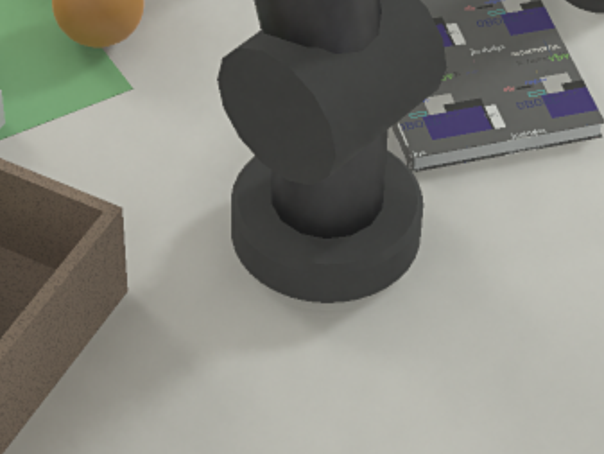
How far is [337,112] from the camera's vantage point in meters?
1.162

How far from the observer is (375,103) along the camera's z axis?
118.2cm

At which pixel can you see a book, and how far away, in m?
[490, 61], 1.410 m

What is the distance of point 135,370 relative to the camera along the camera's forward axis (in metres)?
1.243

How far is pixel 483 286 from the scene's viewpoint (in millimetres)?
1293

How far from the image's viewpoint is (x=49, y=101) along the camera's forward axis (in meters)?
1.395

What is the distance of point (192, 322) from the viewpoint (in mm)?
1269

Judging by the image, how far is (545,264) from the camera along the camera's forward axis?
1.306 m

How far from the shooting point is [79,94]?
4.593ft

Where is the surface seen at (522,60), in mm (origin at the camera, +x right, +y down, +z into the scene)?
(149, -112, 1412)
